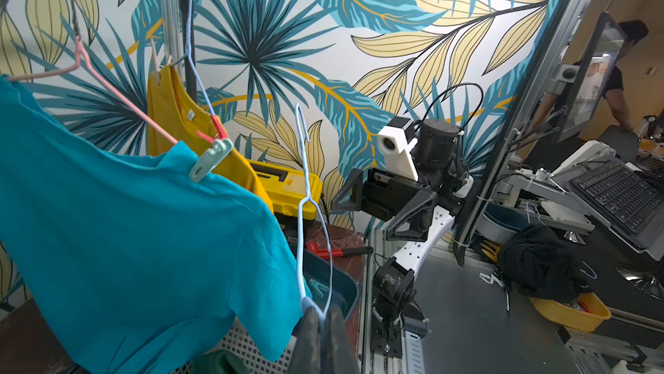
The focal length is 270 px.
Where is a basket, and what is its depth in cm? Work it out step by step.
Position in the image: (561, 314)
Endpoints: (543, 315), (609, 311)
Apparent size = sqrt((609 - 543)^2 + (315 - 311)^2) = 66 px
Physical size ≈ 16.9 cm
Depth = focal length * physical size / apparent size = 270 * 16.9 / 66 = 69.1 cm
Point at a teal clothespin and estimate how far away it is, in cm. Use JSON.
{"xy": [220, 149], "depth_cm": 25.2}
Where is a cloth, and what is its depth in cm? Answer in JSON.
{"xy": [144, 253], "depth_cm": 36.5}
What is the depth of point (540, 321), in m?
0.721
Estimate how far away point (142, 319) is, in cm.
46.9
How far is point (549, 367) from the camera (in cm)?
61.5
